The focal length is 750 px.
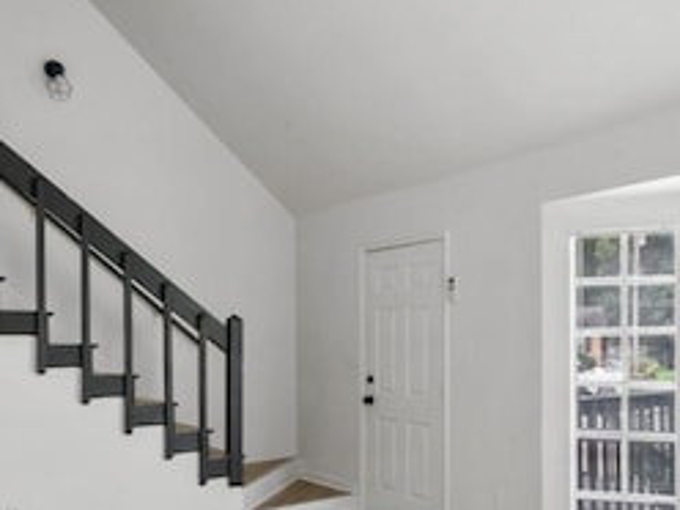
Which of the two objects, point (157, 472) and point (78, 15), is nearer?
point (157, 472)

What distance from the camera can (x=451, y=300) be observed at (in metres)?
4.84

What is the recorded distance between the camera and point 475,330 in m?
4.61

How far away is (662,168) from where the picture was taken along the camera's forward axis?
138 inches

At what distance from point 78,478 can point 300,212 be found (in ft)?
9.31

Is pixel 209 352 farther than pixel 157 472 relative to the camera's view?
Yes

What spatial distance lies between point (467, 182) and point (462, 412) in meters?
1.47

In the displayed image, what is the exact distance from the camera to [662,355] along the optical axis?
3.79m

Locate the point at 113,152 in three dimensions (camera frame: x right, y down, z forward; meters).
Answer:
(-1.61, -0.72, 6.01)

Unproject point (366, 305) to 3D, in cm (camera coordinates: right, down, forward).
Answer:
(23, 41, 570)

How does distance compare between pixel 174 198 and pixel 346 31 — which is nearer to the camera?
pixel 346 31

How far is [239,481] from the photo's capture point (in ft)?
16.5

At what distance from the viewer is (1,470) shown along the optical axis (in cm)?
442

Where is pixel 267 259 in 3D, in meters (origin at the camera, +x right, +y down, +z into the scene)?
(-0.56, 0.07, 6.53)

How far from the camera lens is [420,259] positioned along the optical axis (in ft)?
17.0

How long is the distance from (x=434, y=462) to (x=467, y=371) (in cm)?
72

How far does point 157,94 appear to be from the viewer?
617cm

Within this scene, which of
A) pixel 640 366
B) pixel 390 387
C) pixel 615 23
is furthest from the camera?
pixel 390 387

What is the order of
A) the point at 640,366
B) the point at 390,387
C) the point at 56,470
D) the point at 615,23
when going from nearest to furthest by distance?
the point at 615,23 < the point at 640,366 < the point at 56,470 < the point at 390,387

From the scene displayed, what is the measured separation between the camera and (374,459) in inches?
217

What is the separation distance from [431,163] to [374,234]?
0.95 meters

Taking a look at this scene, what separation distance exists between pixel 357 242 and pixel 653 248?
98.0 inches

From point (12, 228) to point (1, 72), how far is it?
1.07 metres
